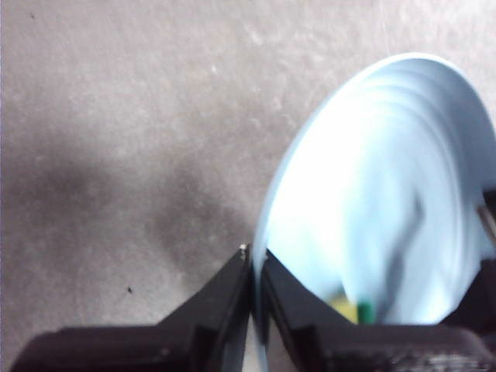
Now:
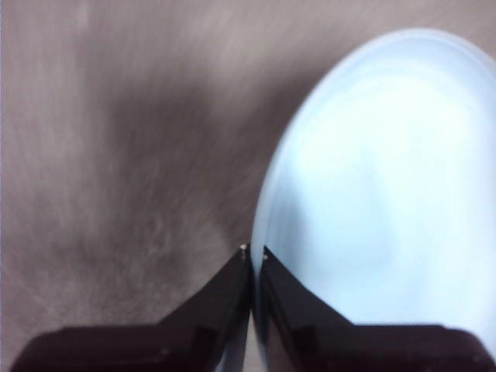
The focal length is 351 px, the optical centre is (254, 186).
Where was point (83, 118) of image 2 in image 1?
out of view
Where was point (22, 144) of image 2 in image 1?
out of view
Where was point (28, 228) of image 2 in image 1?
out of view
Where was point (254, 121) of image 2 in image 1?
[45, 186]
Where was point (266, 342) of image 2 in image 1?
on the gripper
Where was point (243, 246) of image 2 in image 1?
on the gripper
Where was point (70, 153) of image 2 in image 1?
out of view
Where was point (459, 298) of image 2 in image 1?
hidden
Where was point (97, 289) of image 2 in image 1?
out of view
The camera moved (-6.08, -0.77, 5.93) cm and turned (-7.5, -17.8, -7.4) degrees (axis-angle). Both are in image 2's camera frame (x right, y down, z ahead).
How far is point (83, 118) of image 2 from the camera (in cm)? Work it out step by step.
Same point in image 1: out of view, so can't triangulate
Depth: about 20.5 cm
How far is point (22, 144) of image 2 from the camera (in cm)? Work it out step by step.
Same point in image 1: out of view, so can't triangulate
Depth: about 19.6 cm
